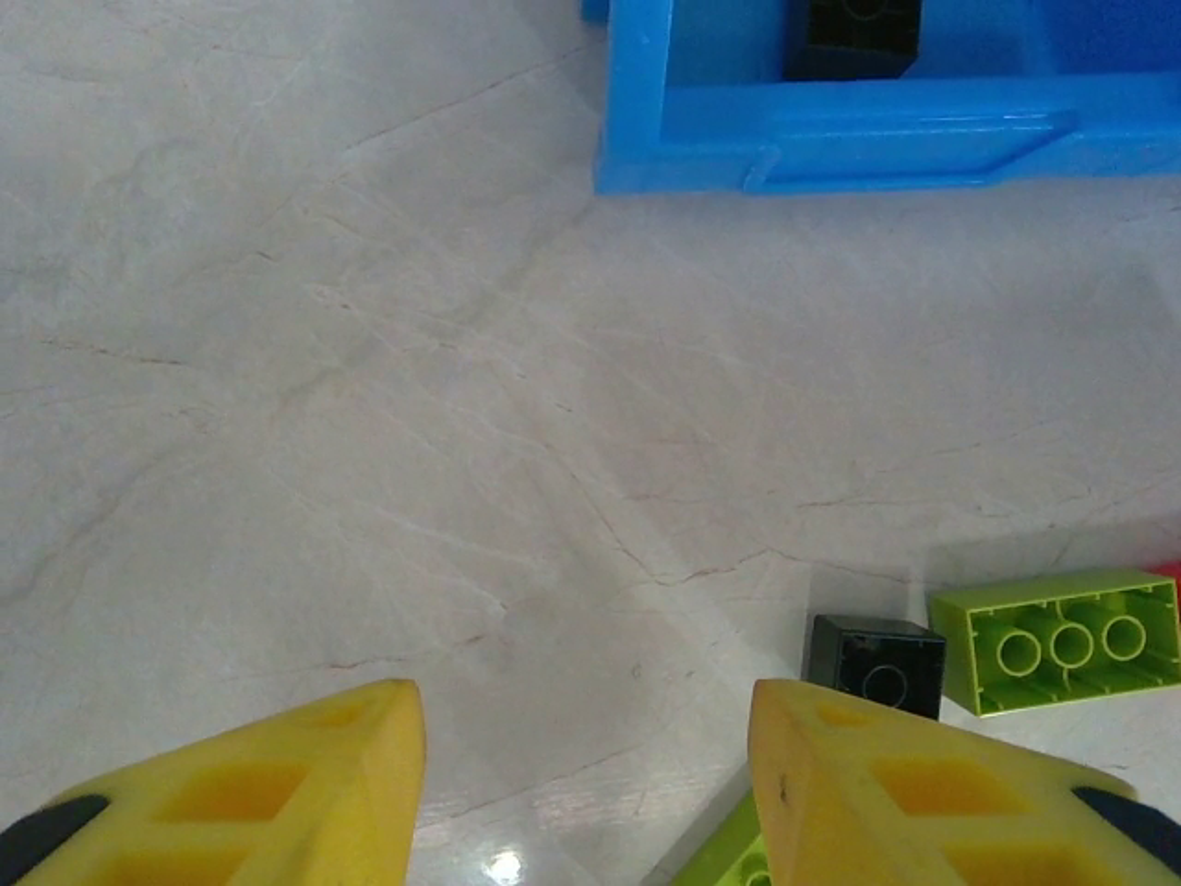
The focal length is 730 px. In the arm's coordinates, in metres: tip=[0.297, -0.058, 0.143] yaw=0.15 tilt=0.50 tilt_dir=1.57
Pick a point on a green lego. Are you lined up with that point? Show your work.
Green lego: at (1084, 635)
Where the gripper would land: (550, 578)
Gap right in the picture ≈ 0.153 m
Gap up in the picture ≈ -0.017 m
Picture right, in the arm's axes = (cos(yaw), sin(yaw)) = (cos(0.15), sin(0.15)) = (0.989, 0.149)
Picture up, in the arm's axes = (-sin(yaw), cos(yaw)) = (-0.149, 0.989)
Move = gap right × picture right + gap up × picture up = 0.153 × (0.989, 0.149) + (-0.017) × (-0.149, 0.989) = (0.154, 0.006) m
Goal = tip + move = (0.297, -0.058) + (0.154, 0.006) = (0.451, -0.052) m
Length of the move = √(0.154² + 0.006²) = 0.154 m
Lined up (within 0.02 m)? 0.154 ≥ 0.02, so no
